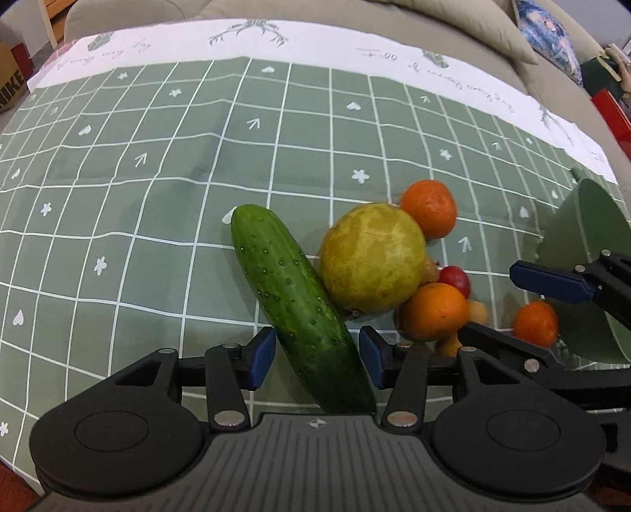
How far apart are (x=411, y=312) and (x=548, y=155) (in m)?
0.397

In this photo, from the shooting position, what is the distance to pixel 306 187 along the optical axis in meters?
0.225

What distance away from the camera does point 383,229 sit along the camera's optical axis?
154 millimetres

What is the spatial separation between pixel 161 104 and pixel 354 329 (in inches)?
11.11

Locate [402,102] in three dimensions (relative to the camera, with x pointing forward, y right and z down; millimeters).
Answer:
(292, 98, -184)

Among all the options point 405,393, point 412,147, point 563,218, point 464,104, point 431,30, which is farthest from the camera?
point 431,30

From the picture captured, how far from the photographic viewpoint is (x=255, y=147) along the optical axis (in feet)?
0.759

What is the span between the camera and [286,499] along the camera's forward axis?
0.125 ft

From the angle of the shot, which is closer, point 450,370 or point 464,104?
point 450,370

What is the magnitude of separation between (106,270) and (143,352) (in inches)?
2.61

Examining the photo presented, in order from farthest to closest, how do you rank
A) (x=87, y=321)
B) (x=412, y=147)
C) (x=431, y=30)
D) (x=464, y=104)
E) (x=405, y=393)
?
1. (x=431, y=30)
2. (x=464, y=104)
3. (x=412, y=147)
4. (x=87, y=321)
5. (x=405, y=393)

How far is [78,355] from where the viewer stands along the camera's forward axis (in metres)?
0.148

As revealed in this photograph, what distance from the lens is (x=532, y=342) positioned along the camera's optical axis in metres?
0.184

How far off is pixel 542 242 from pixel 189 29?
549mm

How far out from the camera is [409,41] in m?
0.380

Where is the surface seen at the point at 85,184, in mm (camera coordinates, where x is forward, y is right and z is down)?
(194, -206, -69)

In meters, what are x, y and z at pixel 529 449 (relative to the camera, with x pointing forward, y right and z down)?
(0.040, 0.045, 0.040)

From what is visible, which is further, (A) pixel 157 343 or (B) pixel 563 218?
(B) pixel 563 218

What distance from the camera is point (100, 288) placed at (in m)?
0.166

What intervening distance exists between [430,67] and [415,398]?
45.8cm

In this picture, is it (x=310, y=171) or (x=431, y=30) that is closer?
(x=310, y=171)

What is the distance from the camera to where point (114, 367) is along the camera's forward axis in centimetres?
15.1

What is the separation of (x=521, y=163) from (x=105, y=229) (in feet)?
1.497
